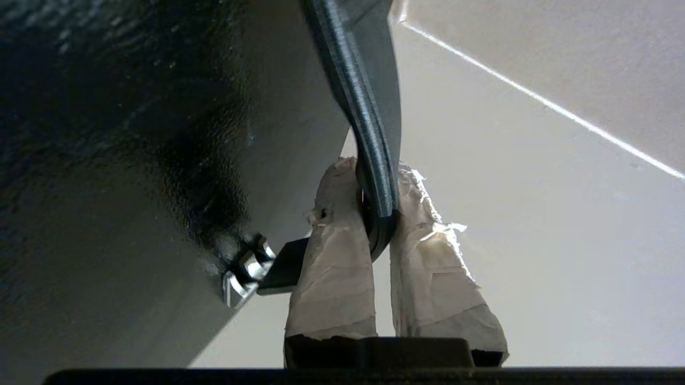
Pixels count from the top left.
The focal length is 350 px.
**the depth at the spot at [495, 82]? Use cm. A rough figure will do.**
43

**the depth at the spot at [515, 41]? Use cm. A rough figure will do.**
37

**the depth at the spot at [453, 47]? Use cm. A rough figure will do.**
43

**the depth at the spot at [428, 61]? Use cm. A rough figure will do.**
43

